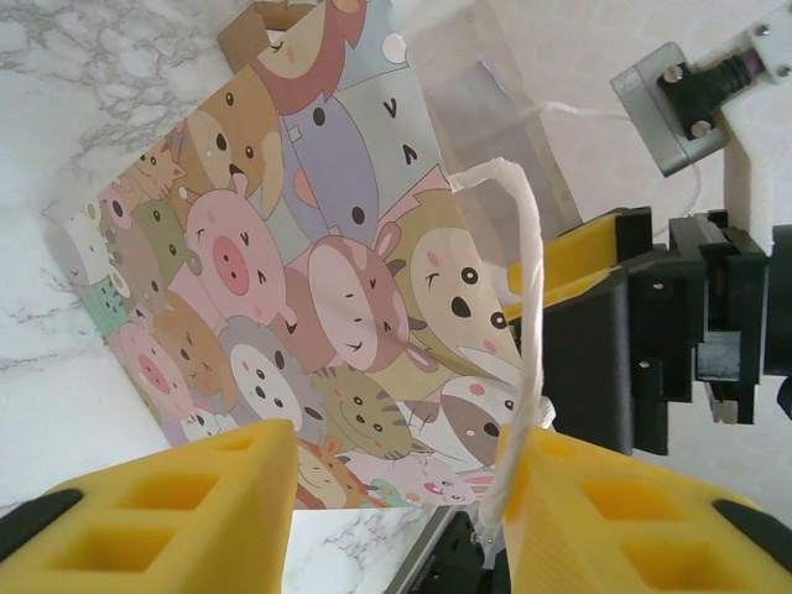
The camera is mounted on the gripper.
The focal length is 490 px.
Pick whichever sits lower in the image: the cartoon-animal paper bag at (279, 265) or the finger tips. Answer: the finger tips
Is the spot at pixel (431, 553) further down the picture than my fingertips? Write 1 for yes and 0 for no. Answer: 1
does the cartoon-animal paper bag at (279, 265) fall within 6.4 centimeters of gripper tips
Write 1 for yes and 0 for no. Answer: 0
